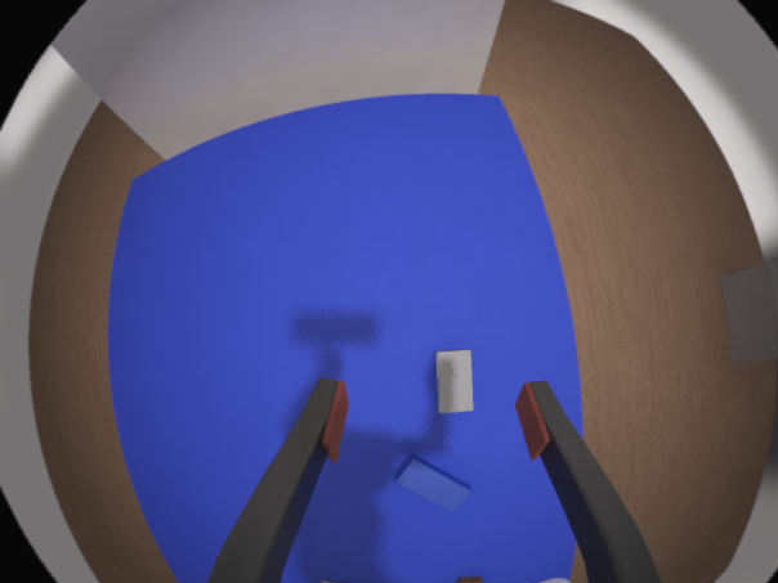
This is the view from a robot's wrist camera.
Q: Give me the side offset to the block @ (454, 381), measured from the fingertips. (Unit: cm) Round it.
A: right: 2
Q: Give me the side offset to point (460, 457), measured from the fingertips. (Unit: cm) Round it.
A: right: 3
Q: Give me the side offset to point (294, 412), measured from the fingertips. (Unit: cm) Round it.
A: left: 11
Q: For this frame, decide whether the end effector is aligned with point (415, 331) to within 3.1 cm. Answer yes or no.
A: no
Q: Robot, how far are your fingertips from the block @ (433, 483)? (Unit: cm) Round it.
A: 14
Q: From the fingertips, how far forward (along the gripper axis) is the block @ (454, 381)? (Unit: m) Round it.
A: 0.08
